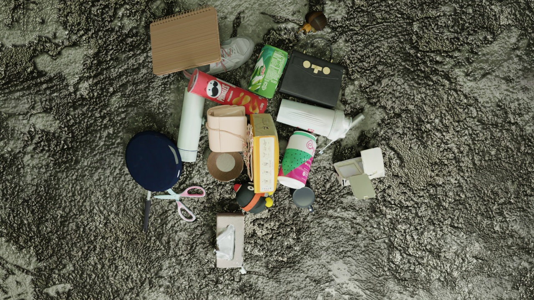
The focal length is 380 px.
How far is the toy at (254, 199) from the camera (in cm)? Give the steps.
Edges: (236, 199), (272, 199)
Real size parallel to the image plane ≈ 11.5 cm
Size in pixels = 272 - 236 = 36 px
Depth = focal length * real size / size in pixels = 380 * 11.5 / 36 = 121.4 cm
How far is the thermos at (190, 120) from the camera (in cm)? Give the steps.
Edges: (195, 94), (185, 162)
Real size parallel to the image plane ≈ 21.2 cm
Size in pixels = sqrt((195 - 185)^2 + (162 - 94)^2) = 69 px
Depth = focal length * real size / size in pixels = 380 * 21.2 / 69 = 116.8 cm
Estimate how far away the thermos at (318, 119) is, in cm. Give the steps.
Edges: (278, 109), (348, 128)
Real size parallel to the image plane ≈ 22.4 cm
Size in pixels = sqrt((348 - 278)^2 + (128 - 109)^2) = 73 px
Depth = focal length * real size / size in pixels = 380 * 22.4 / 73 = 116.6 cm
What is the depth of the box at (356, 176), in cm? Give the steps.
Edges: (361, 150), (361, 199)
Real size parallel to the image plane ≈ 14.8 cm
Size in pixels = 199 - 150 = 49 px
Depth = focal length * real size / size in pixels = 380 * 14.8 / 49 = 114.8 cm
